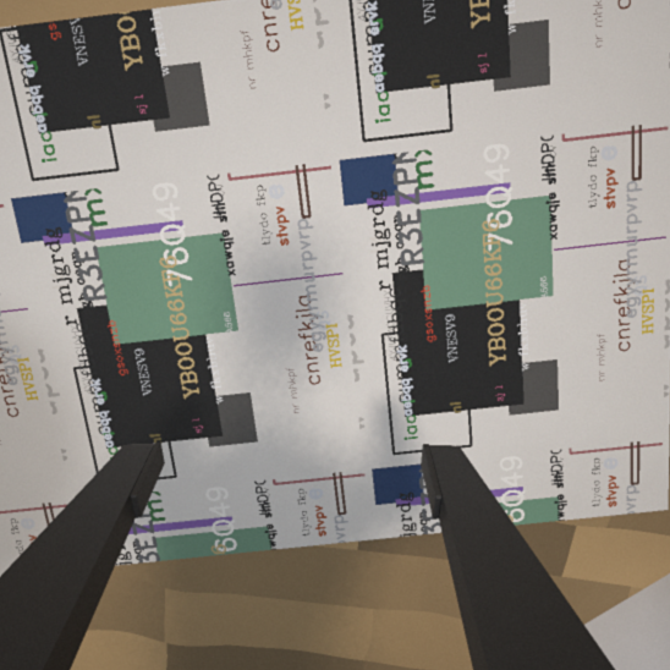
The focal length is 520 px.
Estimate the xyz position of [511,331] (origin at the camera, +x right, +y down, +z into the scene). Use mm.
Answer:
(69, -1, 203)

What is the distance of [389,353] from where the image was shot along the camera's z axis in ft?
0.673

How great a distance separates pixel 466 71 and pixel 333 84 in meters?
0.047

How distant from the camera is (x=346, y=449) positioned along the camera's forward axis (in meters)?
0.213

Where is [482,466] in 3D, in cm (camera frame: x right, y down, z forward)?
(6.0, 5.4, 21.4)

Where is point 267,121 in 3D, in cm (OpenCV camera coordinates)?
(-2.4, -7.6, 18.8)

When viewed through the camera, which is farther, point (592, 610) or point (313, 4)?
point (592, 610)

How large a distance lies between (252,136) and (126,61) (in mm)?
50

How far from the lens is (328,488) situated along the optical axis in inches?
8.52

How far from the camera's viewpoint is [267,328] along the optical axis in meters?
0.203

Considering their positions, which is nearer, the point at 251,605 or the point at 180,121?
the point at 180,121

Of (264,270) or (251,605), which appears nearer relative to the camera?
(264,270)

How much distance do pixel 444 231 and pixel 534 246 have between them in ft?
0.113

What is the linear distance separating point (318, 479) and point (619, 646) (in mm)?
139

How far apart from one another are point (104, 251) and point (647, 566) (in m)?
0.257

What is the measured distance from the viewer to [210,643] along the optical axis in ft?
0.760

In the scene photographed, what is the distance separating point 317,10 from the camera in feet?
0.594

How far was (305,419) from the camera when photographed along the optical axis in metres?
0.211

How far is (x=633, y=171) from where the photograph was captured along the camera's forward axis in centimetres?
19.1

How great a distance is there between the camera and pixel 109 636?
0.758ft

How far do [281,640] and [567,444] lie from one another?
0.492 ft
